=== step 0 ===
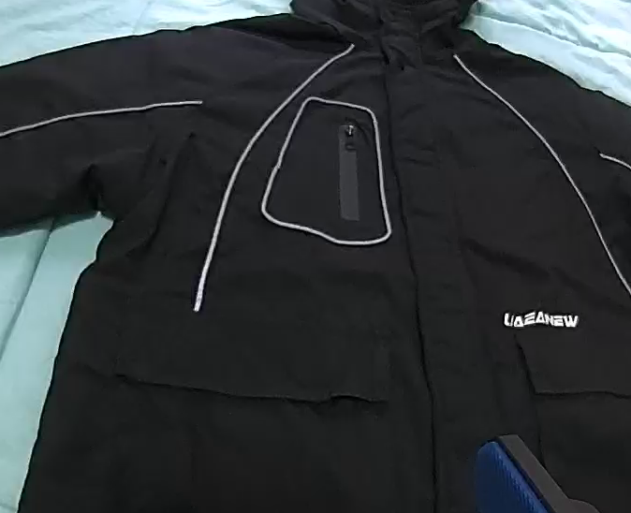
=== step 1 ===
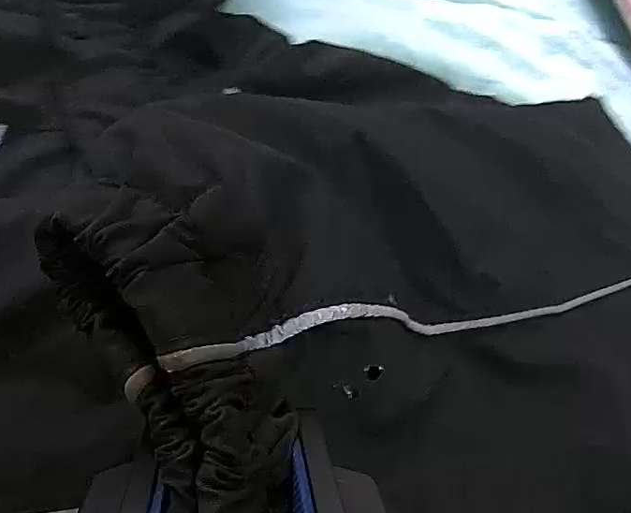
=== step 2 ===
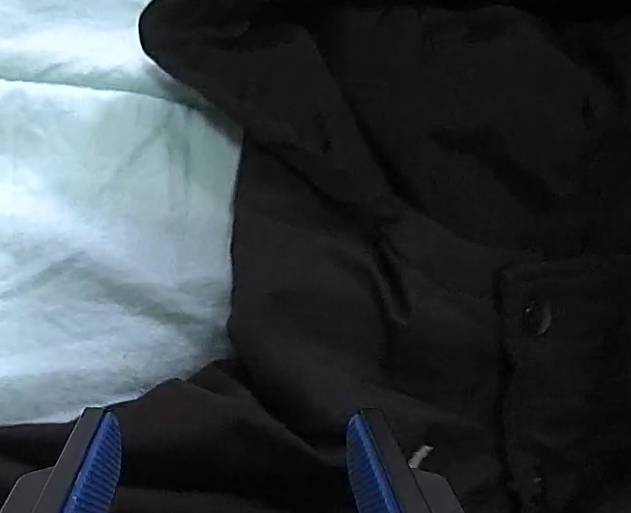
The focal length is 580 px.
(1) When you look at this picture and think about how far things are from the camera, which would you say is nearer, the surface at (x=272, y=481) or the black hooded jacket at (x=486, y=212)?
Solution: the surface at (x=272, y=481)
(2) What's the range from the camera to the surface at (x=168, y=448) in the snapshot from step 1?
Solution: 0.093 m
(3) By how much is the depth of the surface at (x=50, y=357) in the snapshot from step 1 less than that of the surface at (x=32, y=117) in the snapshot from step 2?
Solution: 0.037 m
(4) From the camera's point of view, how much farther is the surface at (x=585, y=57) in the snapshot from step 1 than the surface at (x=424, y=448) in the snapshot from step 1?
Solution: 0.306 m
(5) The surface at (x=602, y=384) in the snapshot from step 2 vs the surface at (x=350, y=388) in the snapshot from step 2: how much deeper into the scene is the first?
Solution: 0.030 m
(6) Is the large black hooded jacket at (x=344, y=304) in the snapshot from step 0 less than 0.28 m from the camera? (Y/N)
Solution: N
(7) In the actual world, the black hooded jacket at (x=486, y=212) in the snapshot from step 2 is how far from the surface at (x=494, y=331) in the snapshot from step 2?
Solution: 0.049 m
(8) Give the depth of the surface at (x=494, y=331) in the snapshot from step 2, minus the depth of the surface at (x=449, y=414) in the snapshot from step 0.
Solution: -0.156 m
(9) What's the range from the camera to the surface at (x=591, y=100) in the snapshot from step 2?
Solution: 0.240 m
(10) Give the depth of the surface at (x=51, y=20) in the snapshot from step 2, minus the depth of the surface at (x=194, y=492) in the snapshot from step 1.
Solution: 0.156 m
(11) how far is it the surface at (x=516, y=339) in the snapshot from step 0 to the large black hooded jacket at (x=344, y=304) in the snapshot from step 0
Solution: 0.132 m
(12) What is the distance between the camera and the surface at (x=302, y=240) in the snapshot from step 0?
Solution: 0.430 m
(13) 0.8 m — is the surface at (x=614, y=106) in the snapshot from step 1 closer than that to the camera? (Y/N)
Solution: Y
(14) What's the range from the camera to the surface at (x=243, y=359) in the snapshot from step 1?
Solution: 0.103 m
